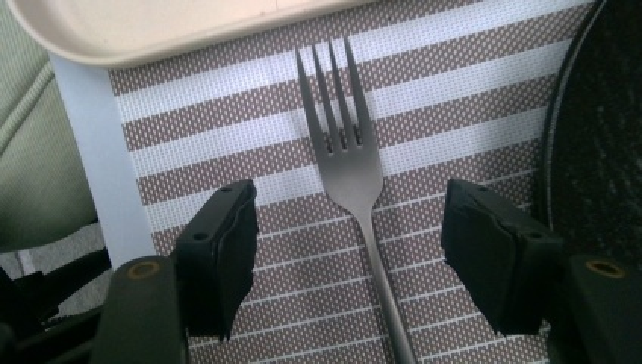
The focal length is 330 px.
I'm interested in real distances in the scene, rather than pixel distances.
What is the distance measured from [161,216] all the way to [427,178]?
10.8 centimetres

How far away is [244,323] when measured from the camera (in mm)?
135

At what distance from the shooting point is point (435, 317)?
0.134m

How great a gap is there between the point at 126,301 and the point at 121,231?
8.7 cm

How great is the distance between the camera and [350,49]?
12.2 cm

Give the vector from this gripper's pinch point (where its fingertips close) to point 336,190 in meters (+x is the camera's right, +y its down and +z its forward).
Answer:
(-0.002, -0.003, 0.017)

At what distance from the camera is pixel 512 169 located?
0.425 ft

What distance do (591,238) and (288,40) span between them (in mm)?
130

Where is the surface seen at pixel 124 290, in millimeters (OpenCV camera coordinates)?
(-37, 21, 62)

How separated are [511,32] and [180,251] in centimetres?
13.8

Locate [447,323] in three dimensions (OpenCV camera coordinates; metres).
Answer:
(0.052, 0.058, 0.135)

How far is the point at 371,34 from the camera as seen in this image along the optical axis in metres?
0.126

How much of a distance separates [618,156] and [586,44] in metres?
0.042

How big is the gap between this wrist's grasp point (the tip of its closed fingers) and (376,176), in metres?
0.023

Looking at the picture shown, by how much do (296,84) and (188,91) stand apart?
42mm

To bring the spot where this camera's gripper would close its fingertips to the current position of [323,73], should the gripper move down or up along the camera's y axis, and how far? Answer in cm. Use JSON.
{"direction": "up", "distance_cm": 4.7}

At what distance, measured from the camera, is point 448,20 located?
0.412 ft

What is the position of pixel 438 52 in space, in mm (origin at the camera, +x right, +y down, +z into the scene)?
(45, -50, 126)

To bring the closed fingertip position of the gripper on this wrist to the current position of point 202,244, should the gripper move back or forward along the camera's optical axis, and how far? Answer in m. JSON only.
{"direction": "back", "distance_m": 0.043}

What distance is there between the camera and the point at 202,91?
12.8 centimetres

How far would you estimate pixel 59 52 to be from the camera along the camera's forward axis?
11.6 cm

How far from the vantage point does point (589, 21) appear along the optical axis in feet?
0.337
